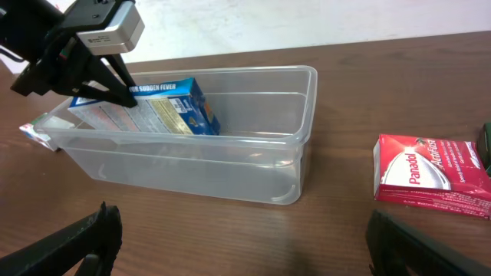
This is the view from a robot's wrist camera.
How far must I push the gripper forward so the fingertips line up with the container at (244,165)? Measure in centimeters. Number only.
Answer:
11.1
Can you tell me the distance from the gripper's fingers to the red ActiFast box at (432,176)? Measure in centimeters. Number only.
Answer:
20.6
